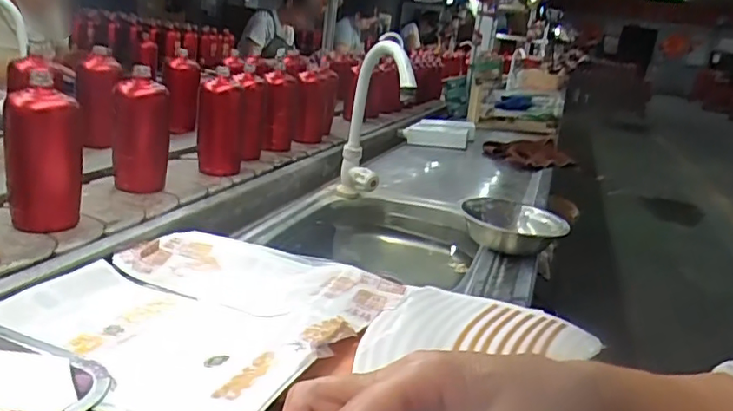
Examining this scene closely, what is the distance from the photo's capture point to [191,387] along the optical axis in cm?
48.2

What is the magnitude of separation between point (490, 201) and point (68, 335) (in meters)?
0.63

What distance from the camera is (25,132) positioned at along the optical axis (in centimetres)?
71.6

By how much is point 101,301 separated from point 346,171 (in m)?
0.58

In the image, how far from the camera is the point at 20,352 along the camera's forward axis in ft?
1.35

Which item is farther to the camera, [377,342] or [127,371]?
[377,342]

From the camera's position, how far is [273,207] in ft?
3.49

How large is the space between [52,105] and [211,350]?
408mm

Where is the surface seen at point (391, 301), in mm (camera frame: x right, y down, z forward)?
(27, 105, 637)

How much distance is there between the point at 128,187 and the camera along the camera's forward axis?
3.214 ft

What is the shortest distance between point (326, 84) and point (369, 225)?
1.924 feet

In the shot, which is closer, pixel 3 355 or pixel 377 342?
pixel 3 355

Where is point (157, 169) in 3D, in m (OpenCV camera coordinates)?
(-0.349, -0.060, 0.976)

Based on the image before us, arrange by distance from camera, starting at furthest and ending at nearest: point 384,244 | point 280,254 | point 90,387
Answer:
1. point 384,244
2. point 280,254
3. point 90,387

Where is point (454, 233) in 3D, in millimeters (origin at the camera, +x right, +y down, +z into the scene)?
(161, 52, 1065)

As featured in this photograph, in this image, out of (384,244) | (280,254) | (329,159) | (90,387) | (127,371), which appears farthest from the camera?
(329,159)

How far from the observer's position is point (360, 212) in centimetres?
114.2

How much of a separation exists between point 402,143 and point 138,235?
107.4 centimetres

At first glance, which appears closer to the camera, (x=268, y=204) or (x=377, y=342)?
(x=377, y=342)

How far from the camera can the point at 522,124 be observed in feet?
7.23

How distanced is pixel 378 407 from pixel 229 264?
52.8 cm

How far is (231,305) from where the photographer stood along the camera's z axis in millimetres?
625

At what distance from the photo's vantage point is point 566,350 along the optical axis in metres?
0.60
